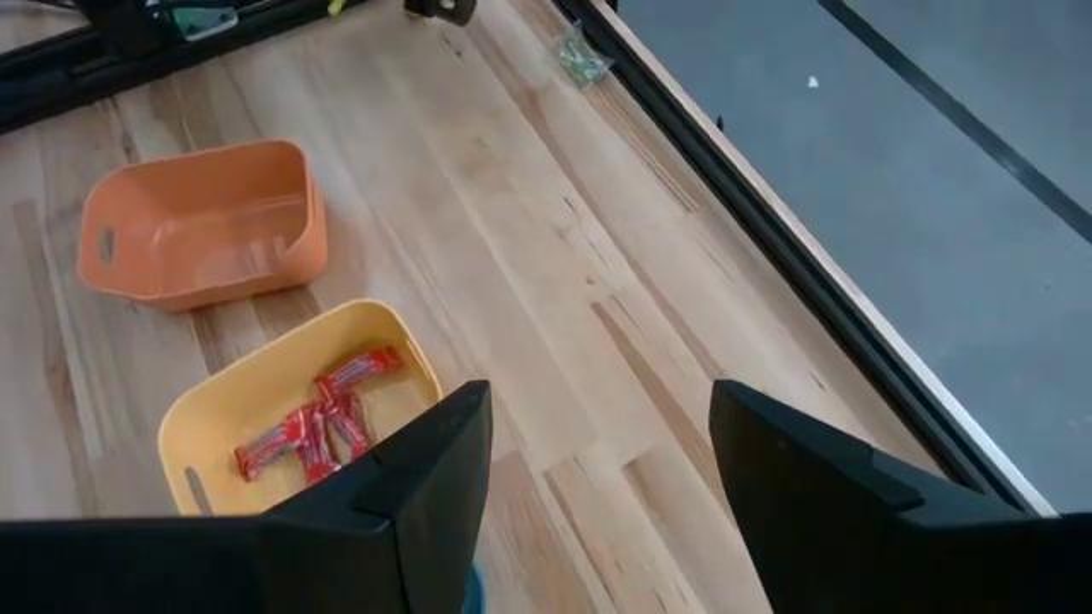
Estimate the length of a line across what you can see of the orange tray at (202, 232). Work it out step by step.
True size: about 11.6 cm
Edges: (185, 156), (213, 302)
Size in pixels = sqrt((213 - 185)^2 + (302 - 156)^2) = 149 px
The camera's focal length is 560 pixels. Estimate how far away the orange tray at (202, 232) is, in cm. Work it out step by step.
Distance from the camera = focal length * true size / size in pixels = 560 * 11.6 / 149 = 43.6 cm
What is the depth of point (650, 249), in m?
0.441
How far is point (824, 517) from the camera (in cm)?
6.9
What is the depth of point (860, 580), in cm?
6.3
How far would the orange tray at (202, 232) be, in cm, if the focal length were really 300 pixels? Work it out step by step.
Distance from the camera = focal length * true size / size in pixels = 300 * 11.6 / 149 = 23.4 cm
